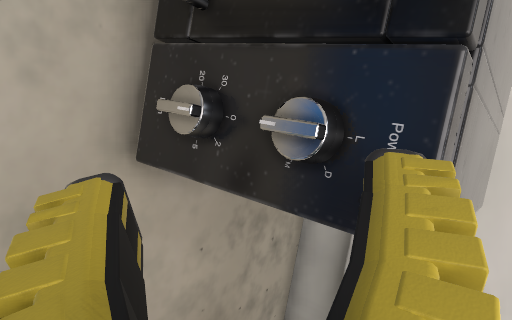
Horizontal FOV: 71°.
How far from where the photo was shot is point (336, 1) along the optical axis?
21.7 centimetres

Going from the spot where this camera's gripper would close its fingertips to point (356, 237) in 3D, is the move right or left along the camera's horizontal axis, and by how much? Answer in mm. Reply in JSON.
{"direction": "right", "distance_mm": 26}

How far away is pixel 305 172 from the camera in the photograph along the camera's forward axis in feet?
0.741

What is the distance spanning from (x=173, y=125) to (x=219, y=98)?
40mm

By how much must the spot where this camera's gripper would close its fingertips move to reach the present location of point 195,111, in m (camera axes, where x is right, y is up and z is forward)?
(-0.038, 0.051, 0.129)

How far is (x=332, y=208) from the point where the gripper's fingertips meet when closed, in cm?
11.0

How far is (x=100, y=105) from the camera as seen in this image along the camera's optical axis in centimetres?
31.3

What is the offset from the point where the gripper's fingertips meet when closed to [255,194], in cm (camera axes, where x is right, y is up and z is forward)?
(0.3, -0.6, 13.2)

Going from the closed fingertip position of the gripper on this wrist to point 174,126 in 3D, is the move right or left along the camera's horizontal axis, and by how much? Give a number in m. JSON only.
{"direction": "left", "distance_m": 0.058}

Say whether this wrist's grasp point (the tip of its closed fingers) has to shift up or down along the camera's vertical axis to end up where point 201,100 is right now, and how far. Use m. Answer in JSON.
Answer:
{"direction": "up", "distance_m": 0.060}

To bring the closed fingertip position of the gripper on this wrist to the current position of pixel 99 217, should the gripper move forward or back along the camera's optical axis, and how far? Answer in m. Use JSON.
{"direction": "back", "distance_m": 0.020}

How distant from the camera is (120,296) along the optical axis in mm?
74

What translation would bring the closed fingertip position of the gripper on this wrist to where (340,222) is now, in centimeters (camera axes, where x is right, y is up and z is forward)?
(5.3, -1.9, 9.4)

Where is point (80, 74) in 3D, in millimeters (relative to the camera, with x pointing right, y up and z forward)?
(-145, 70, 294)

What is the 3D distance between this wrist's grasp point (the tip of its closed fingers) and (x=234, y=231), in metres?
0.397

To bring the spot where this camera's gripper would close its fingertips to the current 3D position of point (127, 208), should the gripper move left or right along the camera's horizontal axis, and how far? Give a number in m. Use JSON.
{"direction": "left", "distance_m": 0.038}

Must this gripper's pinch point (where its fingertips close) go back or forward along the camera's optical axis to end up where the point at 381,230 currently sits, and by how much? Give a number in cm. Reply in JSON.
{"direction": "back", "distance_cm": 3.7}

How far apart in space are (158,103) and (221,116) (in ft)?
0.154

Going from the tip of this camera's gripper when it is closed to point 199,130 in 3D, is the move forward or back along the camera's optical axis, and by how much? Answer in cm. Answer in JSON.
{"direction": "forward", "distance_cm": 14.3}

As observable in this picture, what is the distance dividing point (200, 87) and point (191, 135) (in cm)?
3.6
